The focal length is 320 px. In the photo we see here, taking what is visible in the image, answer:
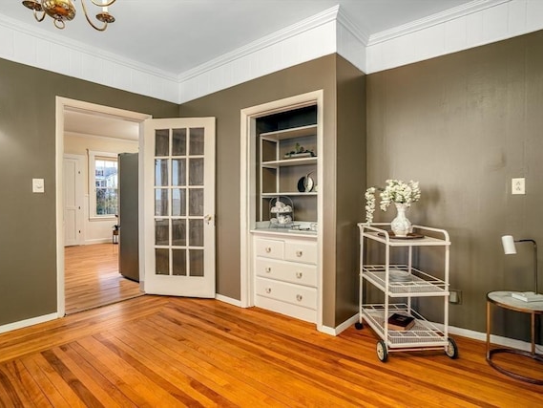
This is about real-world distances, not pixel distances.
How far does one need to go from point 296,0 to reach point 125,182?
3.42 meters

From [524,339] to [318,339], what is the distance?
157 centimetres

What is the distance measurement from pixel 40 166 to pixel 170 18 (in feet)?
6.01

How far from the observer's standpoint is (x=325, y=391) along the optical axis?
1.96 meters

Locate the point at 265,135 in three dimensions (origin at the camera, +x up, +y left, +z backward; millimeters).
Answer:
(771, 63, -3558)

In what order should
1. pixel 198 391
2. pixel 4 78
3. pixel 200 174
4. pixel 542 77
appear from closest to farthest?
pixel 198 391, pixel 542 77, pixel 4 78, pixel 200 174

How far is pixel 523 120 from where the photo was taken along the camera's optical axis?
2.40m

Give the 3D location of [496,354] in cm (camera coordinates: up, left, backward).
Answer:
(-114, -171, -238)

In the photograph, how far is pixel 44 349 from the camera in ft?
8.23

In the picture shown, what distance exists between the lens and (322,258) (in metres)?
2.83

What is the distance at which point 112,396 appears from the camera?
1920 millimetres

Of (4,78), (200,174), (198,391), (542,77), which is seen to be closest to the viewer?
(198,391)

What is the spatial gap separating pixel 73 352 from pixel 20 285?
0.97 meters

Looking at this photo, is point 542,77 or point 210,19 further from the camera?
point 210,19

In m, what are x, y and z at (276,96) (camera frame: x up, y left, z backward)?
(1.06, -0.05, -3.15)

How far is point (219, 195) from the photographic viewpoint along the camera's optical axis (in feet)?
12.2

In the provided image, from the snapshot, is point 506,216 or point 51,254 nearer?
point 506,216

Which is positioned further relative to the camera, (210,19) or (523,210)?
(210,19)

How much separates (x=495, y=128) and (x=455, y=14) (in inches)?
40.1

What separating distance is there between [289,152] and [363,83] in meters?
1.08

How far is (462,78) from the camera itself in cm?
265

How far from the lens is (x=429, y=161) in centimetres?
282

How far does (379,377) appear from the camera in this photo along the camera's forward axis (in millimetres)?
2092
